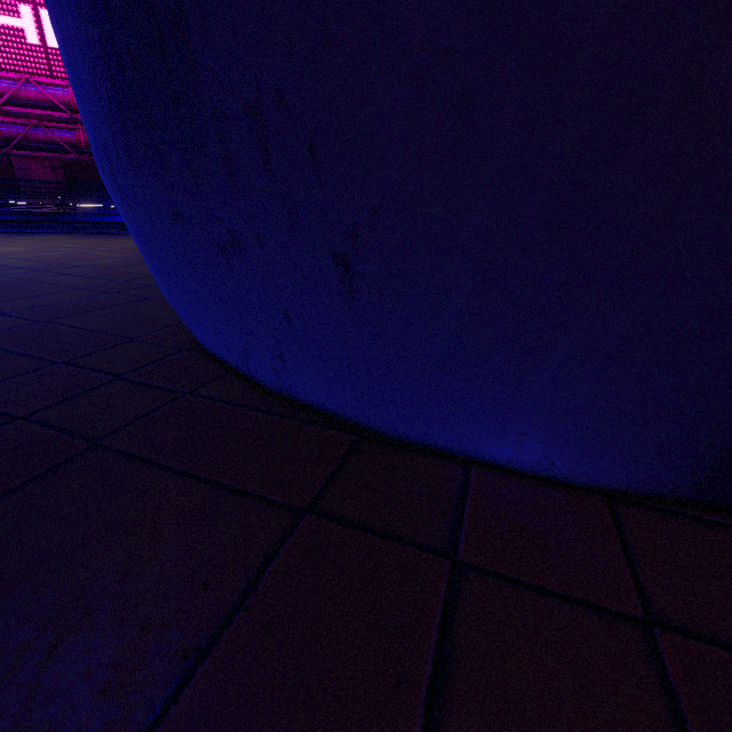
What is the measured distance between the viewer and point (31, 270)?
450 cm

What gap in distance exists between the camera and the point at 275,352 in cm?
148

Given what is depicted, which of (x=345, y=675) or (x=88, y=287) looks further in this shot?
(x=88, y=287)

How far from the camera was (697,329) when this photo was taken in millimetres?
782

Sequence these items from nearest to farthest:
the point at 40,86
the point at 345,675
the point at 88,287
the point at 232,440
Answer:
1. the point at 345,675
2. the point at 232,440
3. the point at 88,287
4. the point at 40,86

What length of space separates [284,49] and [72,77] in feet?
4.72

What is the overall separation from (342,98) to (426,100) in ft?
0.60

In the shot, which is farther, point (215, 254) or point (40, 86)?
point (40, 86)

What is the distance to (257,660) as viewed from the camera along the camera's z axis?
0.74 meters

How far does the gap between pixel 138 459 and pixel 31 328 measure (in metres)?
2.03

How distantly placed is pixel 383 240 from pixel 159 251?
1.29 metres

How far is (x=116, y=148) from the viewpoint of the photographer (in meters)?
1.45

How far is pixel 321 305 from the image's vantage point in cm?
116

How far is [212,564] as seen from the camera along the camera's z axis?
3.06 ft

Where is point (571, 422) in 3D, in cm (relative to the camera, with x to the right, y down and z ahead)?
(58, 16, 104)

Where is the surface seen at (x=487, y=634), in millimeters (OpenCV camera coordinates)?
(267, 588, 802)

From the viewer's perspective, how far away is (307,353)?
136cm

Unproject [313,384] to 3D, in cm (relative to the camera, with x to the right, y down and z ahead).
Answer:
(-21, 8, 148)

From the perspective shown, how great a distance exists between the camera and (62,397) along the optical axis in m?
1.68

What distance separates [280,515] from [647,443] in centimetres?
106

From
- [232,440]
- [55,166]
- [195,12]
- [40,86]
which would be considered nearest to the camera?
[195,12]

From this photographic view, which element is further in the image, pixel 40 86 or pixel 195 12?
pixel 40 86

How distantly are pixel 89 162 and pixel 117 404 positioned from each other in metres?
39.5
